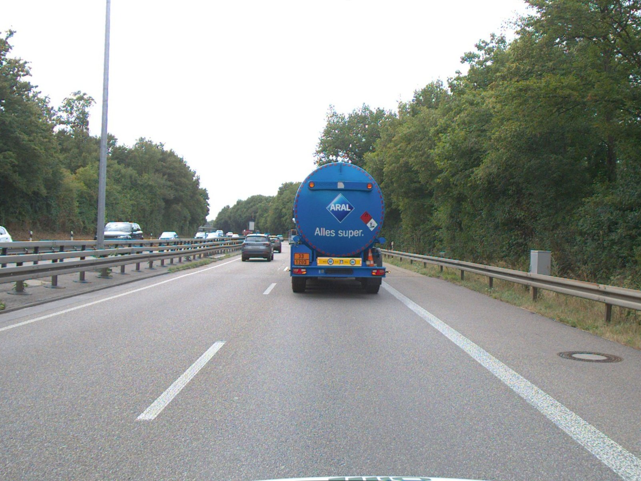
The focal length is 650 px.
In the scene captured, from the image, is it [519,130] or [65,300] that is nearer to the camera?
[65,300]

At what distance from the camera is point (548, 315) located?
13.5 m

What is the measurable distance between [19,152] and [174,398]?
45.3 m

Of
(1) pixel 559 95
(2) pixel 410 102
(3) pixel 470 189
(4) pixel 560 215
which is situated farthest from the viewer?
(2) pixel 410 102

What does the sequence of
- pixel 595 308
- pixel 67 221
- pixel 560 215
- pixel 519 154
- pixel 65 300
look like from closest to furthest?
pixel 595 308 → pixel 65 300 → pixel 560 215 → pixel 519 154 → pixel 67 221

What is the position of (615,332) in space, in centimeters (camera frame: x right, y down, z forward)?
(499, 148, 1078)

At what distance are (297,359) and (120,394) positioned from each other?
8.58 ft

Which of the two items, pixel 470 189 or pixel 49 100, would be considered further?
pixel 49 100

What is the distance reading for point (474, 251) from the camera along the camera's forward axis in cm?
3364

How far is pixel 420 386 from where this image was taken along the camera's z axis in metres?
6.87

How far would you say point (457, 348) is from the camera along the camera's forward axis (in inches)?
361

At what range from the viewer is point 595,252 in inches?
804

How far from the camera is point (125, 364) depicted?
785 cm

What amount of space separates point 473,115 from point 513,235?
6874 millimetres

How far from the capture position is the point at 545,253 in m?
18.9

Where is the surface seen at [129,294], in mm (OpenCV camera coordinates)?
(-5041, 1363, 17313)

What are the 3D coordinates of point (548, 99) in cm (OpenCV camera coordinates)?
(673, -397, 1887)

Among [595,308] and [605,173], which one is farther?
[605,173]

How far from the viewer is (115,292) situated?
18.0 metres

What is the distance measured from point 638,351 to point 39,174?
47159mm

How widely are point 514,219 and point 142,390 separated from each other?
2272 centimetres

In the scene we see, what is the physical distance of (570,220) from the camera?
71.7 ft

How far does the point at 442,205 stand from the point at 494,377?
33.5 meters
